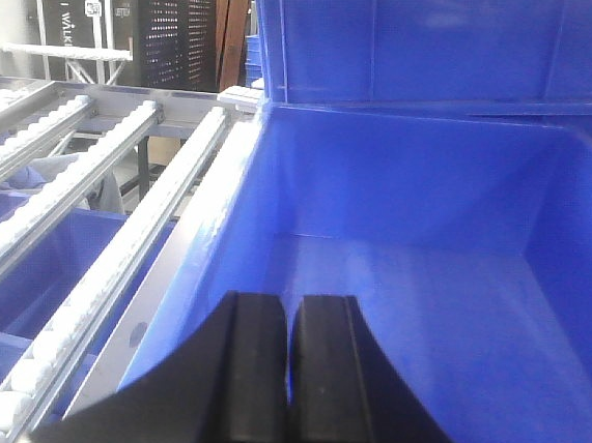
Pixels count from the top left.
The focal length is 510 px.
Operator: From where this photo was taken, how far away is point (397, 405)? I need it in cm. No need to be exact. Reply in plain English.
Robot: Point (397, 405) is at a depth of 8 cm.
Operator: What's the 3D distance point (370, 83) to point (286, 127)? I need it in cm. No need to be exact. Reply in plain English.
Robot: The 3D distance between point (370, 83) and point (286, 127) comes to 11 cm.
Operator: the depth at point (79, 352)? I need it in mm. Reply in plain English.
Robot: The z-distance from the camera to point (79, 352) is 499 mm.
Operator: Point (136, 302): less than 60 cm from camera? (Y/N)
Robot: Y
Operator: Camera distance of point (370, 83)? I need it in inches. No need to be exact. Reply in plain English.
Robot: The depth of point (370, 83) is 23 in.
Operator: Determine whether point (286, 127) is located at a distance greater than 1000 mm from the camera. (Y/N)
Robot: N
